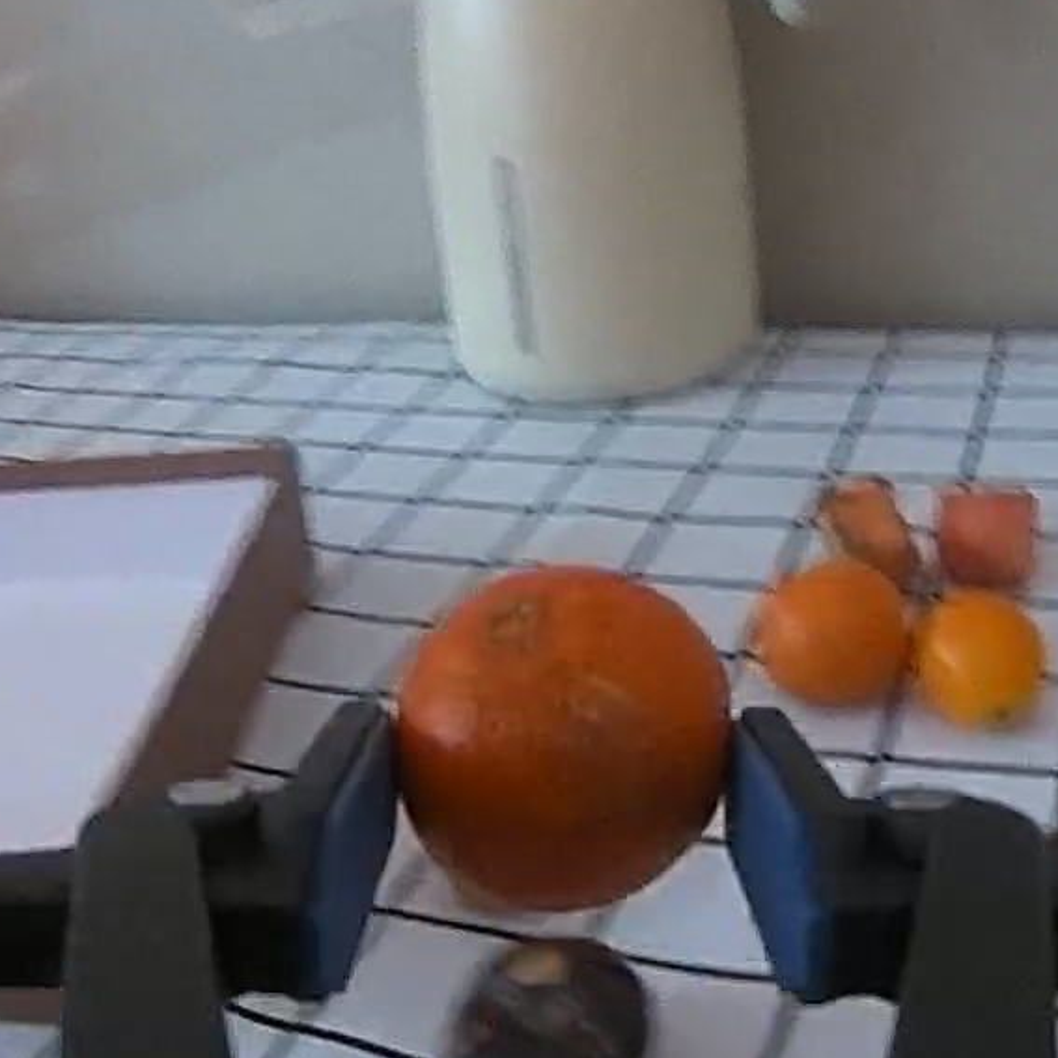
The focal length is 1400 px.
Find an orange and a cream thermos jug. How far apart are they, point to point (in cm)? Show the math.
Orange: at (560, 709), depth ≈ 13.3 cm
Cream thermos jug: at (581, 86), depth ≈ 53.0 cm
Offset across the image ≈ 15.5 cm
Depth offset = 53.0 − 13.3 = 39.7 cm
Total distance = √(offset across the image² + depth offset²) = √(15.5² + 39.7²) = 42.6 cm
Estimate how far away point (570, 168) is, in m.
0.539
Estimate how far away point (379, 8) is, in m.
0.680
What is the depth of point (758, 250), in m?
0.651
